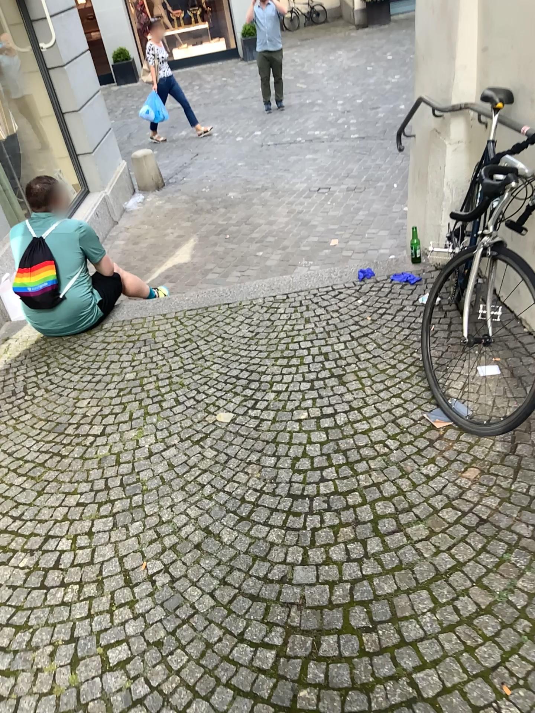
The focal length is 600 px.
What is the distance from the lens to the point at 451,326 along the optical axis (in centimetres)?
281

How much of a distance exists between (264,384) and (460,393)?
85cm

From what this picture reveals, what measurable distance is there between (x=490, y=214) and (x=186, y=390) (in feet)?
5.04

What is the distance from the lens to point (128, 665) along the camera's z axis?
1626mm

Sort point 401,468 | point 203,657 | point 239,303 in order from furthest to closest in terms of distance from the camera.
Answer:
point 239,303, point 401,468, point 203,657

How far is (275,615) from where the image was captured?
5.53 feet

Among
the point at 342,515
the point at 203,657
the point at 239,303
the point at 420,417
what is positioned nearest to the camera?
the point at 203,657

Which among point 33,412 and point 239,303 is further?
point 239,303

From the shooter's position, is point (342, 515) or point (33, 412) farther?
point (33, 412)

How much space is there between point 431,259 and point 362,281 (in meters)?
0.41

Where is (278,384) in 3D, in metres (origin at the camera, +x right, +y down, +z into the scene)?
(0.06, 0.16, 2.70)

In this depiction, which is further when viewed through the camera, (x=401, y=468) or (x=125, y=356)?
(x=125, y=356)

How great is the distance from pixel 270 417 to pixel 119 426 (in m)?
0.67

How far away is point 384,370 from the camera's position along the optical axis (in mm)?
2631

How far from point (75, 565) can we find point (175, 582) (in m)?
0.37

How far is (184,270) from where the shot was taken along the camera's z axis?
16.0 feet

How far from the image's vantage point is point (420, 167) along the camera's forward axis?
3625 millimetres

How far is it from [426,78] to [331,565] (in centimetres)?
281

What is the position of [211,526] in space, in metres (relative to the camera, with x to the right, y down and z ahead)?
(-0.18, 0.60, 2.02)

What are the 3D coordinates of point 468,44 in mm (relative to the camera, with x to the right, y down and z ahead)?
(943, -1421, 2781)

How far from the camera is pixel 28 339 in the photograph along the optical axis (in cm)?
359

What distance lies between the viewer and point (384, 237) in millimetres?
4148

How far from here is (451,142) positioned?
3.05m
